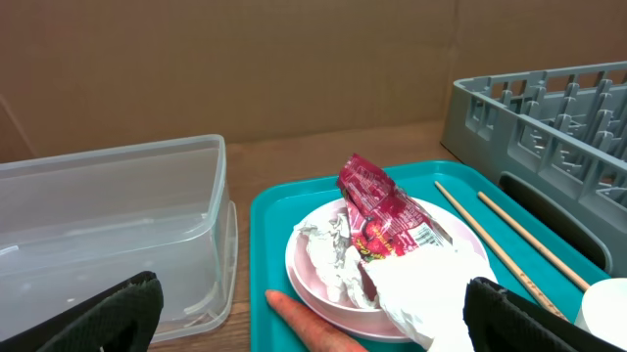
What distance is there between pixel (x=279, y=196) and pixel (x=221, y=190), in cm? 16.0 cm
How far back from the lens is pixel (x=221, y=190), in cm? 27.2 cm
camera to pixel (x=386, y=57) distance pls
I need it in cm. 56.3 cm
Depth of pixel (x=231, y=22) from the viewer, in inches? 20.0 in
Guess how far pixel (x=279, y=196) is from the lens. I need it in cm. 42.8 cm
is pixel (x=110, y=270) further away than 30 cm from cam no
